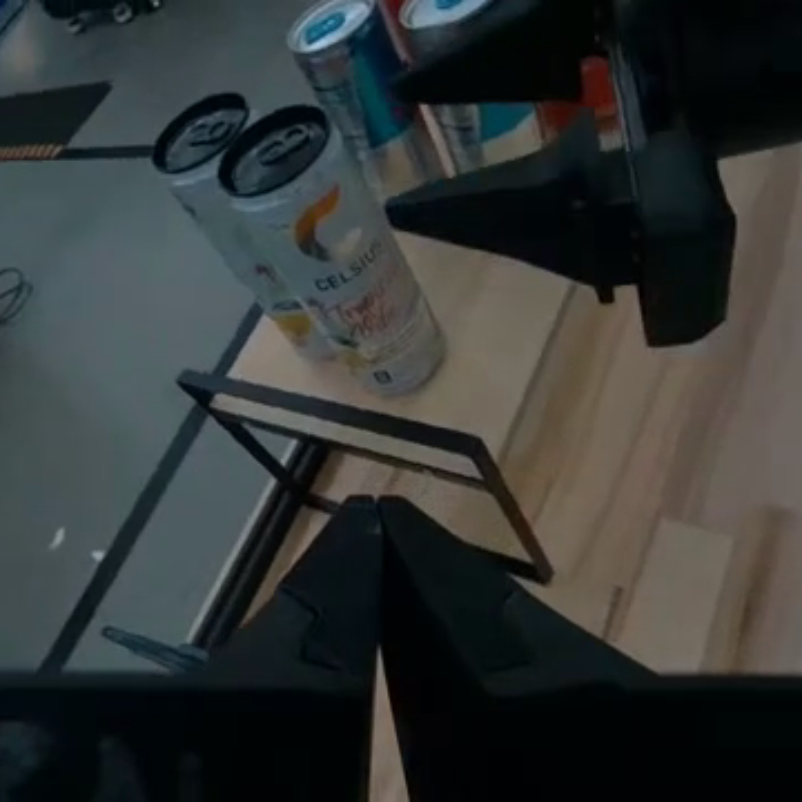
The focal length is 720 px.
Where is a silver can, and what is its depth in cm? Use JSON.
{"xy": [292, 179], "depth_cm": 29.3}
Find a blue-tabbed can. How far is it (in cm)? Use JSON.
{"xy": [341, 45], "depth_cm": 38.0}
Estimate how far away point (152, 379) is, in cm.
206.8
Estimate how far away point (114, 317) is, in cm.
232.1
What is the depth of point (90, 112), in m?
3.289
